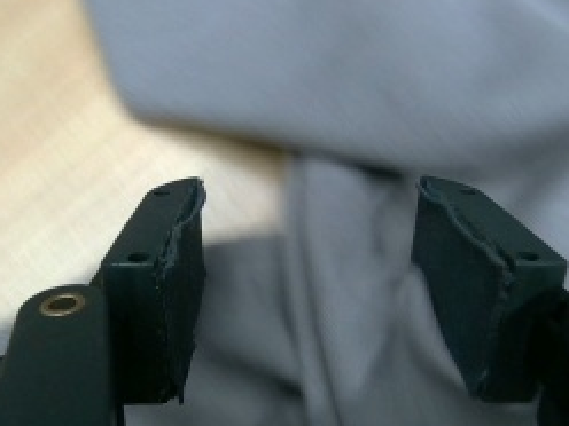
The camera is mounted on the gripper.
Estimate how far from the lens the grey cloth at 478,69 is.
Approximately 11.2 centimetres
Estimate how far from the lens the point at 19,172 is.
Approximately 12.6 centimetres
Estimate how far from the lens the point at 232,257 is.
Approximately 10.1 centimetres
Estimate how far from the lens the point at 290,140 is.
Approximately 10.8 centimetres
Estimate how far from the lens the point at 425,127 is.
Approximately 10.7 centimetres
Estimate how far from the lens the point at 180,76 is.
Approximately 11.8 centimetres
